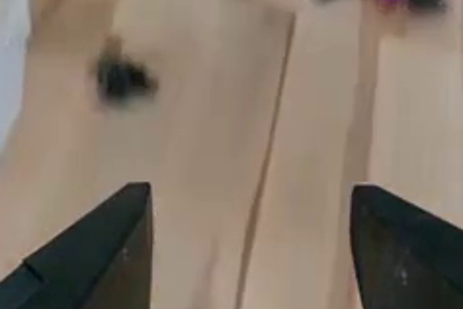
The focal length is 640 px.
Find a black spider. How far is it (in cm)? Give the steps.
Location: (124, 79)
Opposite edges: (98, 58), (135, 95)
Apparent size = √((135 - 98)² + (95 - 58)²) = 52 px
Physical size ≈ 2.5 cm
Depth = focal length · physical size / apparent size = 640 · 2.5 / 52 = 30.8 cm
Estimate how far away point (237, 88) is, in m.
0.294
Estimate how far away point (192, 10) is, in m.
0.318
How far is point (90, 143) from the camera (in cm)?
26.9
